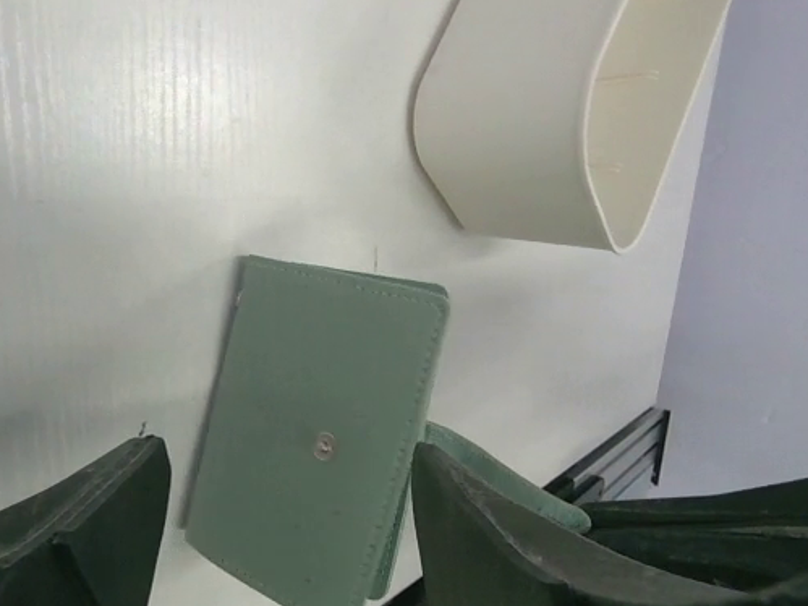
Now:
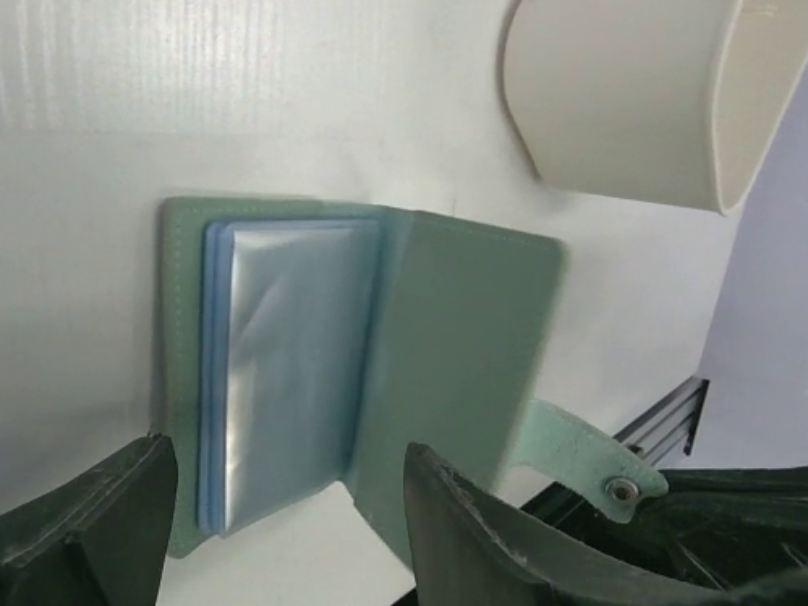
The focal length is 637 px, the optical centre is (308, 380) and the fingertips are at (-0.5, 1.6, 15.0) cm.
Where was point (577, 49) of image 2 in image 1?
[471, 115]
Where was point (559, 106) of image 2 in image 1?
[463, 163]
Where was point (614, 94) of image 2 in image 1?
[505, 153]
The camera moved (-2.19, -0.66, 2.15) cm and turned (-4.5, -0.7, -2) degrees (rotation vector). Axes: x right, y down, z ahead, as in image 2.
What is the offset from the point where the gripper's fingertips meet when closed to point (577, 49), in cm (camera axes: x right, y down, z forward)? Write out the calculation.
Match in image 1: (471, 115)
Lens distortion: small
Corrected for the turn = (471, 115) rotated by (4.5, 0.7, 2) degrees = (496, 60)
Parallax in x = 496 − 577 = -81 px
Pixels from centre = 496 − 308 = 188 px
Depth = (focal length × move right − pixels from centre × move ahead) ÷ parallax = (637 × (-2.19) − 188 × 2.15) ÷ (-81) = (-1395.03 − 404.2) ÷ (-81) = -1799.23 ÷ (-81) = 22.2 cm
Right of the camera ≈ 9.5 cm
Down from the camera ≈ -11.7 cm
From the fingertips = (right, down, depth) − fingertips = (9.5, -11.7, 22.2) − (-0.5, 1.6, 15.0) = (10.0, -13.3, 7.2) cm
Is that point where the fingertips would close? no
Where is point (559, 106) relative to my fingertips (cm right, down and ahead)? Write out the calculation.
Match in image 1: (463, 163)
Lens distortion: small
Corrected for the turn = (463, 163) rotated by (4.5, 0.7, 2) degrees = (485, 111)
Parallax in x = 485 − 559 = -74 px
Pixels from centre = 485 − 308 = 177 px
Depth = (focal length × move right − pixels from centre × move ahead) ÷ parallax = (637 × (-2.19) − 177 × 2.15) ÷ (-74) = (-1395.03 − 380.55) ÷ (-74) = -1775.58 ÷ (-74) = 24.0 cm
Right of the camera ≈ 9.6 cm
Down from the camera ≈ -10.5 cm
From the fingertips = (right, down, depth) − fingertips = (9.6, -10.5, 24.0) − (-0.5, 1.6, 15.0) = (10.1, -12.1, 9.0) cm
Is that point where the fingertips would close? no
